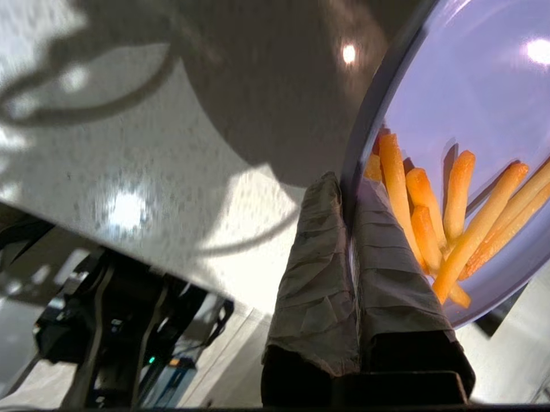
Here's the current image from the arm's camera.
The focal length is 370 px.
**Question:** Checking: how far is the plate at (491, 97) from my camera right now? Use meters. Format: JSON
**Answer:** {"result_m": 0.151}

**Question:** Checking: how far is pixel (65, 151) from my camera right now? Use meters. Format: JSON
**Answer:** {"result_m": 0.151}

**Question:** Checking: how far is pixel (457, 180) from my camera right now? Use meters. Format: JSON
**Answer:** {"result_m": 0.161}

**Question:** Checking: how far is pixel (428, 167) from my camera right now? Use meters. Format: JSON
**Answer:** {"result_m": 0.156}

